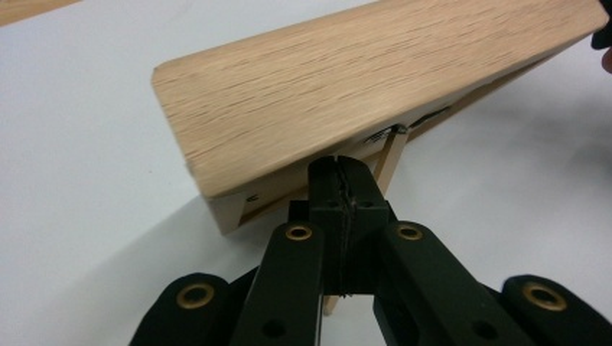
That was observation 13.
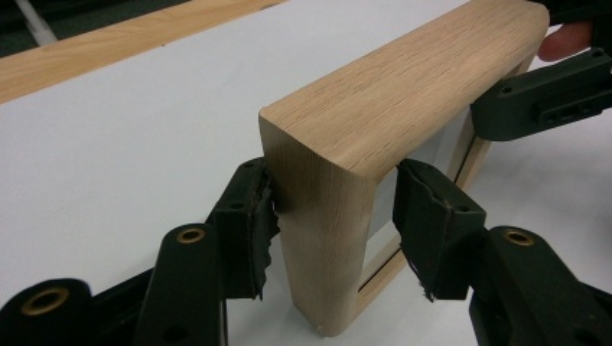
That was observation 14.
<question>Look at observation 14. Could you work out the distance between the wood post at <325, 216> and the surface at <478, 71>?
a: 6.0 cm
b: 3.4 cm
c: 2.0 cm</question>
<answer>a: 6.0 cm</answer>
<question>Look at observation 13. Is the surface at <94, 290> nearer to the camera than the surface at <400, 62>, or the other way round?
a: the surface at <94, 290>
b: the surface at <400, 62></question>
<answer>b: the surface at <400, 62></answer>
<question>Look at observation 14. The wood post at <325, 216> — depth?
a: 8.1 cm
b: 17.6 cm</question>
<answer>a: 8.1 cm</answer>
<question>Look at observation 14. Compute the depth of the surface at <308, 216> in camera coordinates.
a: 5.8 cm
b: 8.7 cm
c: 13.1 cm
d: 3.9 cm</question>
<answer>b: 8.7 cm</answer>
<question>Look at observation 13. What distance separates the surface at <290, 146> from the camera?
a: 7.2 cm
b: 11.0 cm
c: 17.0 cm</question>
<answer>a: 7.2 cm</answer>
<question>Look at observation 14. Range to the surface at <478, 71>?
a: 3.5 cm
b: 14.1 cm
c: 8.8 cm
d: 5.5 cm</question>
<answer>c: 8.8 cm</answer>
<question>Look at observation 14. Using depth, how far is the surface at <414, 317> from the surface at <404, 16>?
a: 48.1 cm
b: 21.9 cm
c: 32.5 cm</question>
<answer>c: 32.5 cm</answer>
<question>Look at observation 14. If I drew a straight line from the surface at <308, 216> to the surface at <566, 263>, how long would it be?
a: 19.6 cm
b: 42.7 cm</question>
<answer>a: 19.6 cm</answer>
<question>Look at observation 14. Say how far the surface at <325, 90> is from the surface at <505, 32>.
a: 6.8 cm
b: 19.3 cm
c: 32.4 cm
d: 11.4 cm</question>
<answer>a: 6.8 cm</answer>
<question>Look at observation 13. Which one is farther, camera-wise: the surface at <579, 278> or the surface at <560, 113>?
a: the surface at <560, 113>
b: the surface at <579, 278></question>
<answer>a: the surface at <560, 113></answer>
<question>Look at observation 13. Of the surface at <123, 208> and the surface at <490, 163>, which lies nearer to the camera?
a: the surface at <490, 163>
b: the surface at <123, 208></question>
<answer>b: the surface at <123, 208></answer>
